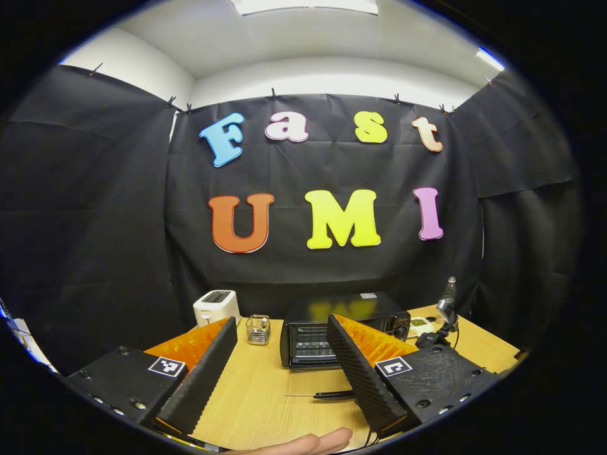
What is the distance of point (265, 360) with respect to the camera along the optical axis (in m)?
0.462

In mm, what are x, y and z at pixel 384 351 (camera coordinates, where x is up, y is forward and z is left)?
(-76, 85, -46)

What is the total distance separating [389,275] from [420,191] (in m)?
0.477

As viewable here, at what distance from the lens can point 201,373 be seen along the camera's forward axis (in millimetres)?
61

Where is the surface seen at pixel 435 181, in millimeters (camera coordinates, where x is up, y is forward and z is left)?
(266, 837, -674)

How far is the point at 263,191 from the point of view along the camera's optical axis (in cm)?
87.7

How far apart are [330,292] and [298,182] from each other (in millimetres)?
563

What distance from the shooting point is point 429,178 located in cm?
84.9

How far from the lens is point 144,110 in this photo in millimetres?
592

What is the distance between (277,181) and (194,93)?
1055 millimetres

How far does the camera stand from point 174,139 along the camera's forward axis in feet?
2.764

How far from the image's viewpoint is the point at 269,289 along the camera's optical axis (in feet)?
2.689

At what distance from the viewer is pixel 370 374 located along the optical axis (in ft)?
0.209

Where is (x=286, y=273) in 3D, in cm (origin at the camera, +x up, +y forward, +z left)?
(-22.2, 82.6, 6.8)

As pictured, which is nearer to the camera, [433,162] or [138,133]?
[138,133]

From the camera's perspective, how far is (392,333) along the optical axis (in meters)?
0.398

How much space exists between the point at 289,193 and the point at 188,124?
0.781 m

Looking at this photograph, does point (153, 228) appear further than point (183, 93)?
No

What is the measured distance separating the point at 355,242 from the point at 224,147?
820mm

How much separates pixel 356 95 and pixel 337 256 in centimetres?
105.3
